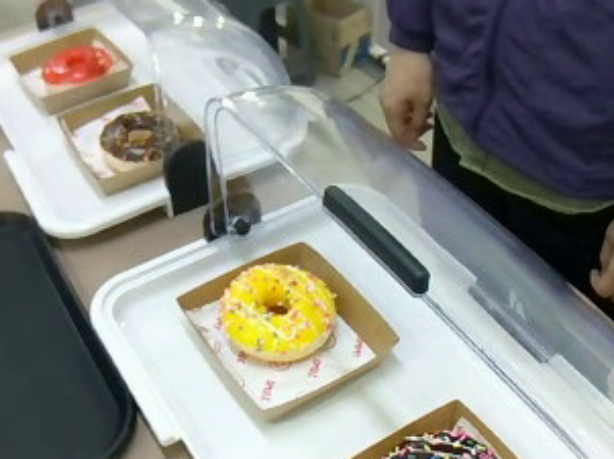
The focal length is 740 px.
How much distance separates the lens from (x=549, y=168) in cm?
73.8

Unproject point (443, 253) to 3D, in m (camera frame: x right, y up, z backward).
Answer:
(0.096, -0.016, -0.509)

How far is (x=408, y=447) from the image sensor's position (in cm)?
48.6

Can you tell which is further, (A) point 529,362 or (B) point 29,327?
(B) point 29,327

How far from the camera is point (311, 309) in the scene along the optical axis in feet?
1.93

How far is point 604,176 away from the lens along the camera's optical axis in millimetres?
720

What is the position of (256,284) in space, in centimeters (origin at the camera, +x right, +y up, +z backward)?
(-4.2, -4.5, -60.5)

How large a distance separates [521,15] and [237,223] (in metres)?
0.34

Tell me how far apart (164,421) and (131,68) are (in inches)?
20.88

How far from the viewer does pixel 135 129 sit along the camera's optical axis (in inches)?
31.54

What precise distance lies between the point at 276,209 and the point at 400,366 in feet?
0.72

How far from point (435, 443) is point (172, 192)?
366 millimetres

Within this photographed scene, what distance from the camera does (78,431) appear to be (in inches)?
21.26

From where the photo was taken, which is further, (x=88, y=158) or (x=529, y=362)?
(x=88, y=158)

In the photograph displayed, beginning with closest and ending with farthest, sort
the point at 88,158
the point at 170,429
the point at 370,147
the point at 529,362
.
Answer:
the point at 529,362
the point at 170,429
the point at 370,147
the point at 88,158

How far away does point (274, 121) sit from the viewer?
64.0cm

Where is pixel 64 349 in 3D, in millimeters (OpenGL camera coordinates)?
(-208, -101, -602)

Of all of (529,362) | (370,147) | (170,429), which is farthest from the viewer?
(370,147)

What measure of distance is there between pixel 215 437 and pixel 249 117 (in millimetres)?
274

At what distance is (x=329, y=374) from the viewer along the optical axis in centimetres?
57.4

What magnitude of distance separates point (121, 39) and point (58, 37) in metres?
0.09

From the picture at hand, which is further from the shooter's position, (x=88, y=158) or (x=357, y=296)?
(x=88, y=158)

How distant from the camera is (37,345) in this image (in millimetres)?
605
